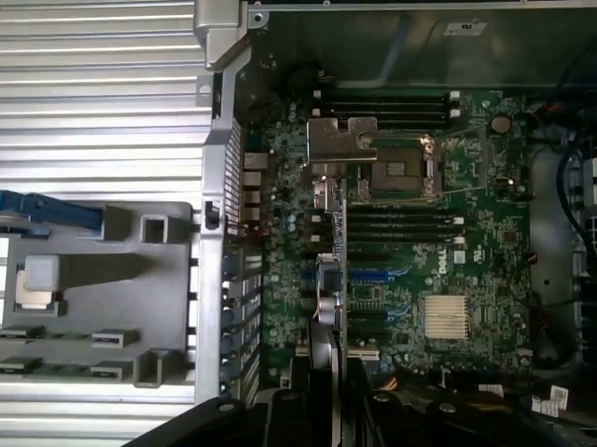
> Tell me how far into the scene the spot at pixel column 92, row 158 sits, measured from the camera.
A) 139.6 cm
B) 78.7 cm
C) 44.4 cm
C)
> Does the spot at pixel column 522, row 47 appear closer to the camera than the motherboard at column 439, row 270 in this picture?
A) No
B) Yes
B)
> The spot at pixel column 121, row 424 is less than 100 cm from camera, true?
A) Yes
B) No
A)
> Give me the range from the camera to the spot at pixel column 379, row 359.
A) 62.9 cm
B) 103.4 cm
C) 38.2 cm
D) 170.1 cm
C)
